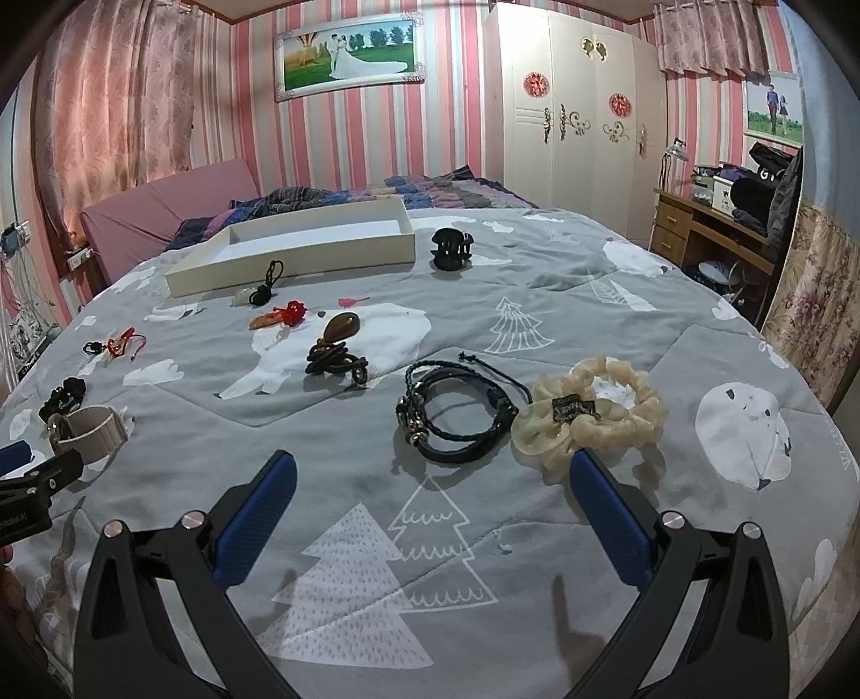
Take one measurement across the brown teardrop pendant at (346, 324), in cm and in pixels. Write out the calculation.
Actual span ≈ 3.1 cm
Opposite edges: (323, 335), (359, 318)
Apparent span = √((359 − 323)² + (335 − 318)²) = 40 px
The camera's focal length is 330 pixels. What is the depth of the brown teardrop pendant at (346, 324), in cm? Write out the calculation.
Depth = focal length × actual span ÷ apparent span = 330 × 3.1 ÷ 40 = 25.6 cm
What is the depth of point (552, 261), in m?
0.366
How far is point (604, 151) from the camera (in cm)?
206.4
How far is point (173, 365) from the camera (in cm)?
21.9
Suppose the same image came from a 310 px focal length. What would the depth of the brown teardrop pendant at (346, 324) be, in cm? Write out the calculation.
Depth = focal length × actual span ÷ apparent span = 310 × 3.1 ÷ 40 = 24.0 cm
